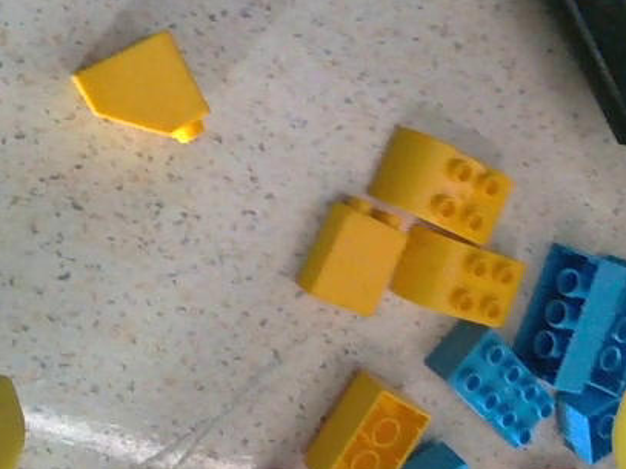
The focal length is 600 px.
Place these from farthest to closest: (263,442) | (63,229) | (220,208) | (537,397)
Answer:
(537,397) > (263,442) > (220,208) > (63,229)

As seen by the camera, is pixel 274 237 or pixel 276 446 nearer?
pixel 274 237

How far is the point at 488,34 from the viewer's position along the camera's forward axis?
10.07 inches

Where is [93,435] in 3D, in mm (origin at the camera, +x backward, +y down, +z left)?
(-232, 77, 84)

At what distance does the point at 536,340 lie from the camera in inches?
11.65

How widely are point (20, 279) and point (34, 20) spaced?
0.288ft

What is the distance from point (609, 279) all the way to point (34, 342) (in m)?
0.245

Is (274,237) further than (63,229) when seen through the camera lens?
Yes

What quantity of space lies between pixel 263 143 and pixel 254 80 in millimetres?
24

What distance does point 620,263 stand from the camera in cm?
30.3

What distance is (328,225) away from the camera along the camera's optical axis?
0.796ft

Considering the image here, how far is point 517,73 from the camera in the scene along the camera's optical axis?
0.267 m

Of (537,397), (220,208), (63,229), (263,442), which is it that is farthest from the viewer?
(537,397)

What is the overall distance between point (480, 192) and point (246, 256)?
0.100m

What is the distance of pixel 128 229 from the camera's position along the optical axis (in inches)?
8.57

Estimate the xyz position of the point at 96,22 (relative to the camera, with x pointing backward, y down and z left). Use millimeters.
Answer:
(-196, -71, 73)

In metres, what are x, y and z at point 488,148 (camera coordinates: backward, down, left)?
(-0.270, -0.039, -0.080)

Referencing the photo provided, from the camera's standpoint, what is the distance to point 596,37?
238 mm

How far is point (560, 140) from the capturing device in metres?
0.286

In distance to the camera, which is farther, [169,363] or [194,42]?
[169,363]

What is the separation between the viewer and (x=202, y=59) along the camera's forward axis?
21.2 centimetres

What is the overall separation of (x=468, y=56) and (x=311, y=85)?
0.244 ft

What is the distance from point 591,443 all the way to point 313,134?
21.8 cm
